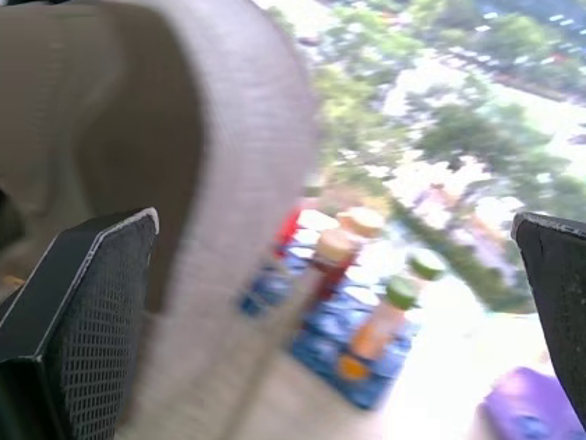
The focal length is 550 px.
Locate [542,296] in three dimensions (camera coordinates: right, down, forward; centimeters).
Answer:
(4.3, 1.3, 9.5)

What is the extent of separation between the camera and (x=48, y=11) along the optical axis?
174 millimetres

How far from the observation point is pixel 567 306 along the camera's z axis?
86mm

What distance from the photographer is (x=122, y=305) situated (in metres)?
0.09

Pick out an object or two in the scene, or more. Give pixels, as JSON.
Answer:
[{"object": "standing shoe", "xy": [127, 120]}]

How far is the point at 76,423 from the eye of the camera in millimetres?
67

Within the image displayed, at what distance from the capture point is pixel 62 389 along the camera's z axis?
0.210 feet

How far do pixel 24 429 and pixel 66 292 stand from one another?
0.02 meters

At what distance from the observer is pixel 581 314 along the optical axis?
8.2cm

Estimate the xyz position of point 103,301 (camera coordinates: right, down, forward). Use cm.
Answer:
(-2.7, 1.1, 7.8)

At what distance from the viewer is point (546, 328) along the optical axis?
3.65 inches

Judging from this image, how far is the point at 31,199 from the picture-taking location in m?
0.17
